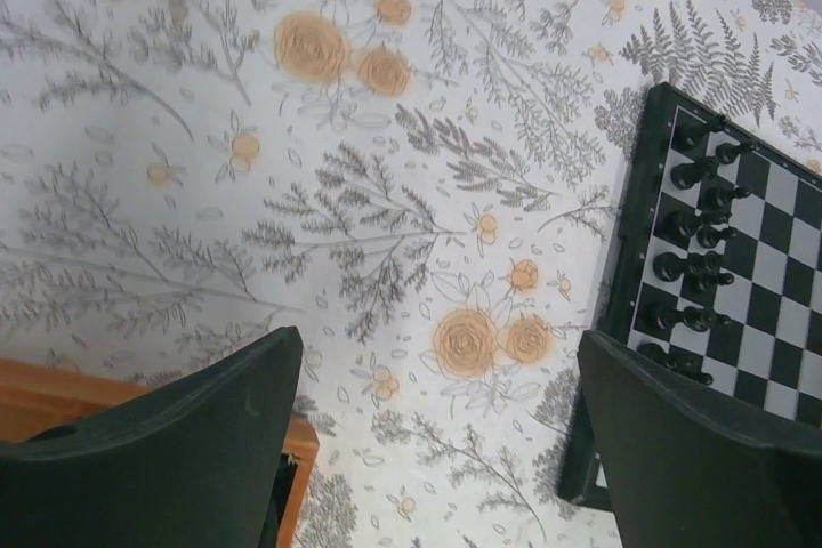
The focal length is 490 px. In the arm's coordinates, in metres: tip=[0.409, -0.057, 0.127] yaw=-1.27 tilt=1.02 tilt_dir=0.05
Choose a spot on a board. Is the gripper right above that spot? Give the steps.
Board: at (794, 251)
Going straight down, the gripper lands at: (358, 335)
Gap right in the picture ≈ 0.321 m
Gap up in the picture ≈ 0.063 m
Picture right, in the arm's axes = (cos(yaw), sin(yaw)) = (cos(-1.27), sin(-1.27)) = (0.296, -0.955)
Picture up, in the arm's axes = (-sin(yaw), cos(yaw)) = (0.955, 0.296)
Move = gap right * picture right + gap up * picture up = 0.321 * (0.296, -0.955) + 0.063 * (0.955, 0.296) = (0.155, -0.288) m
Goal = tip + move = (0.409, -0.057) + (0.155, -0.288) = (0.564, -0.345) m
Length of the move = sqrt(0.155^2 + (-0.288)^2) = 0.327 m
Lined up (within 0.02 m)? 0.327 >= 0.02, so no
